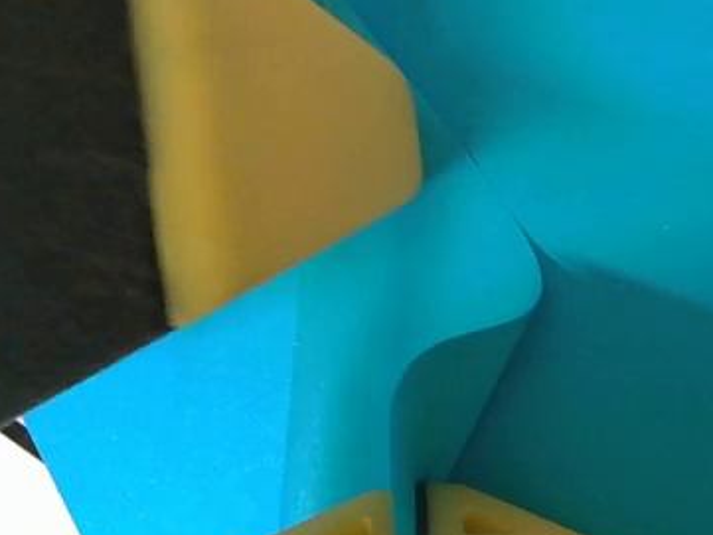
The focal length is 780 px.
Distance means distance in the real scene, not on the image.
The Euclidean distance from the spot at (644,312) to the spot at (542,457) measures 2 cm.
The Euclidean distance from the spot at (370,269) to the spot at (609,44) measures 4 cm.
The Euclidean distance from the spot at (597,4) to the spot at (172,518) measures 9 cm.
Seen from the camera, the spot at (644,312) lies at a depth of 8 cm.
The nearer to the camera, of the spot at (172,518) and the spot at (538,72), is the spot at (538,72).
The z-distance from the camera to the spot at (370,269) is 10 cm.
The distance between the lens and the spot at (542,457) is 9 cm.
